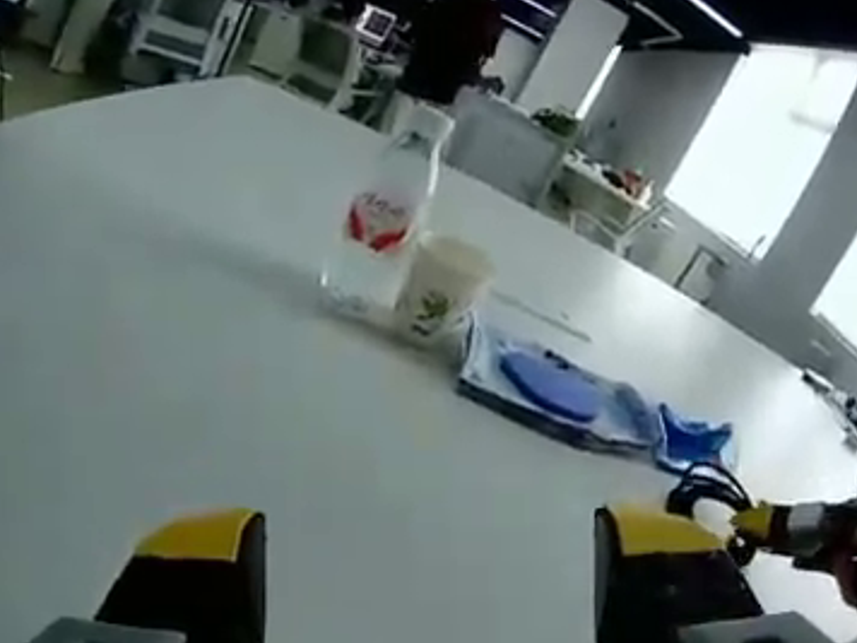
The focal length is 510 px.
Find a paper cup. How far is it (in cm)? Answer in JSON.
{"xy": [448, 273], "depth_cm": 38.5}
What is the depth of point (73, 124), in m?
0.461
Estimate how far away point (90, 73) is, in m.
2.837
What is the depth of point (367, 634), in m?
0.190
